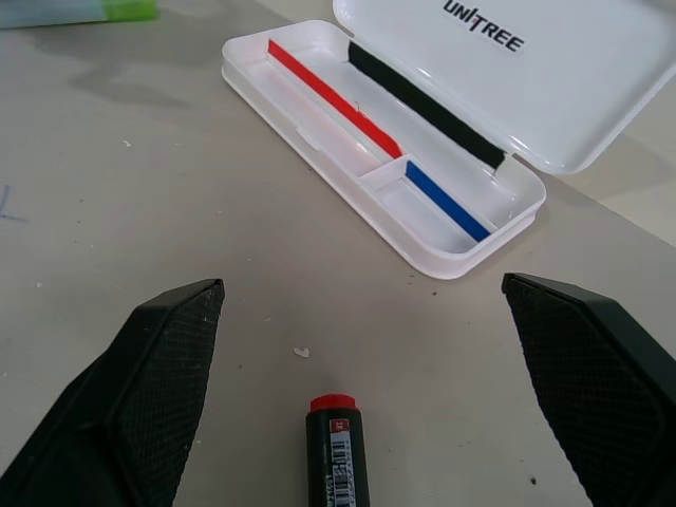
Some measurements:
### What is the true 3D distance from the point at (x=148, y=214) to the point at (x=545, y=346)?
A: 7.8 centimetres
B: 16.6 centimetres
B

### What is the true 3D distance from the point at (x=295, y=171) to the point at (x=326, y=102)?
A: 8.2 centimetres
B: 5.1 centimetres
B

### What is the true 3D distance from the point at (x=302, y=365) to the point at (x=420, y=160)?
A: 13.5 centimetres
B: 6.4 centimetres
A

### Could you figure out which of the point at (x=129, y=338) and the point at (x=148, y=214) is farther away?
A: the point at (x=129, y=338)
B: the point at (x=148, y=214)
B

